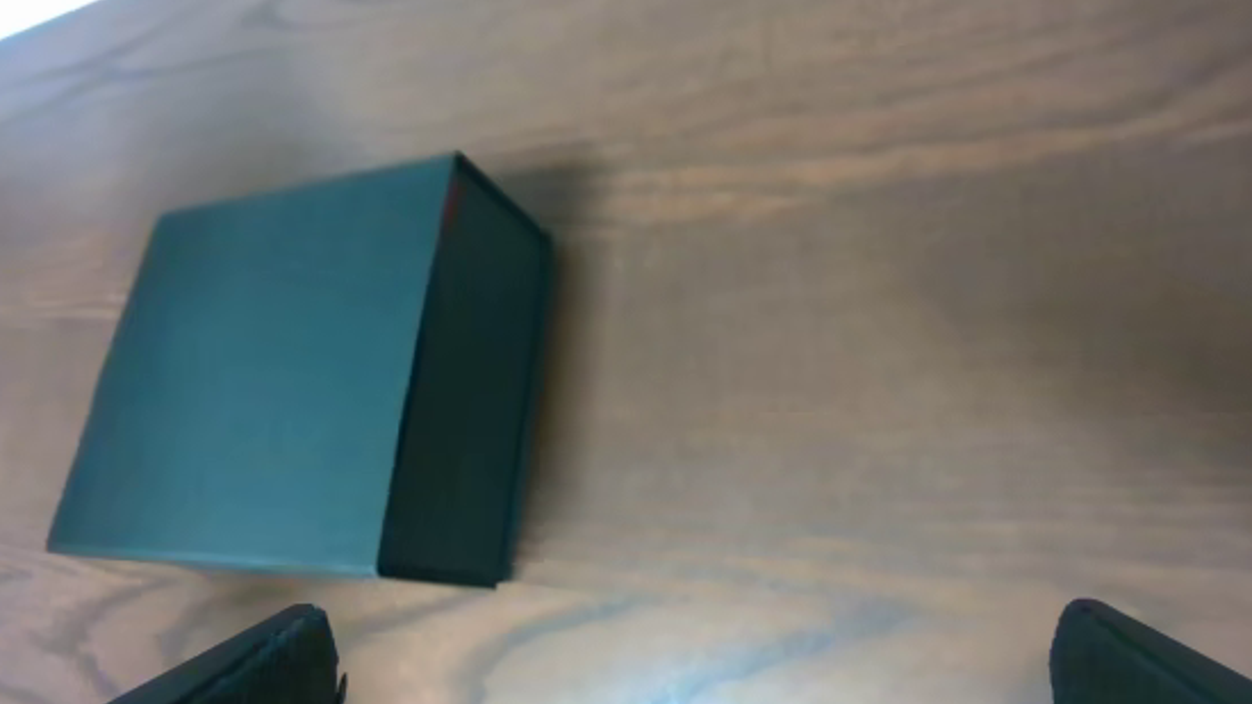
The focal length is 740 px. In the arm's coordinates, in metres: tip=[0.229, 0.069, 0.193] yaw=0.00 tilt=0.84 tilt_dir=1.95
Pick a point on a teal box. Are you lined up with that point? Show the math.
Teal box: pixel (303, 447)
Where the gripper would land if lowered vertically: (894, 650)
Error right in the picture ≈ -0.214 m
Error up in the picture ≈ 0.076 m
Picture right, in the arm's axes = (cos(yaw), sin(yaw)) = (cos(0.00), sin(0.00)) = (1.000, 0.000)
Picture up, in the arm's axes = (-sin(yaw), cos(yaw)) = (0.000, 1.000)
Move = error right × picture right + error up × picture up = -0.214 × (1.000, 0.000) + 0.076 × (0.000, 1.000) = (-0.214, 0.076) m
New position = tip + move = (0.229, 0.069) + (-0.214, 0.076) = (0.015, 0.145) m
Length of the move = √((-0.214)² + 0.076²) = 0.227 m
Lined up (within 0.02 m)? 0.227 ≥ 0.02, so no
